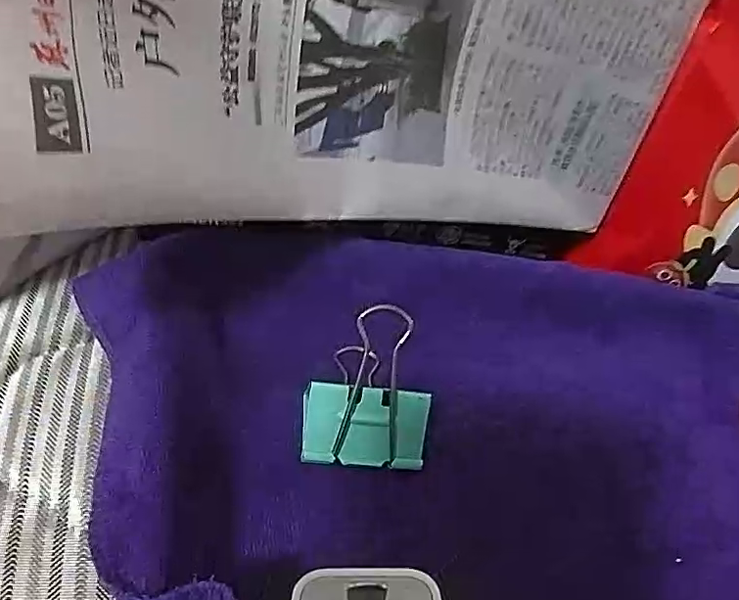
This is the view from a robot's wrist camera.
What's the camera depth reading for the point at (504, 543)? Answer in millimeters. 187 mm
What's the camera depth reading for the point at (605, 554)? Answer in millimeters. 192 mm
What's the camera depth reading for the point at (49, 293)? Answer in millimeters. 231 mm
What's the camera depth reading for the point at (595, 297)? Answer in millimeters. 259 mm
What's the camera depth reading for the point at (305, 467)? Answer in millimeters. 191 mm
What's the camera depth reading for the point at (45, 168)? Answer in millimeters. 118 mm
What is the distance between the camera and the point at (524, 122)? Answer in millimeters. 232 mm
